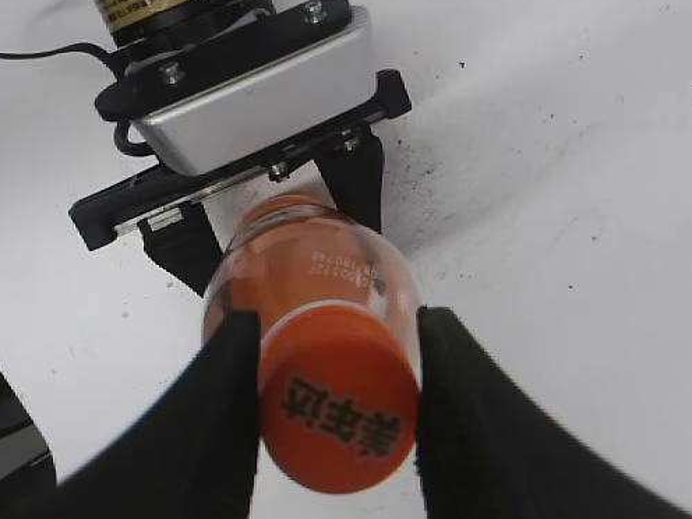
Question: depth from camera for the orange cap near (x=339, y=415)
No need to be exact.
Answer: 11 centimeters

Question: depth from camera for pixel (x=426, y=410)
No need to be exact.
Answer: 11 centimeters

Question: depth from camera for pixel (x=547, y=462)
No need to be exact.
Answer: 8 centimeters

